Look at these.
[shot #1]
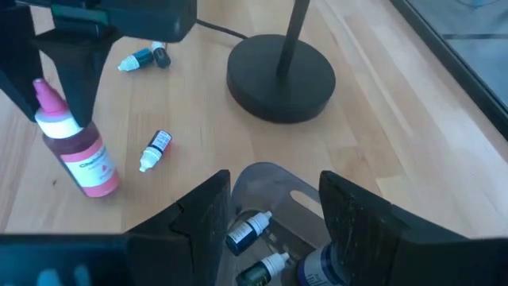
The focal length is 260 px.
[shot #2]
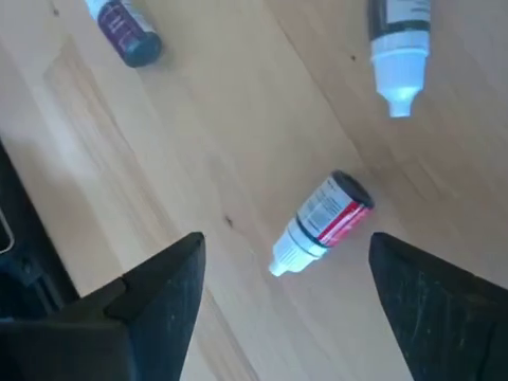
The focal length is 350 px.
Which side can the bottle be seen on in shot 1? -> left
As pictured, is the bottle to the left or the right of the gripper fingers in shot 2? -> right
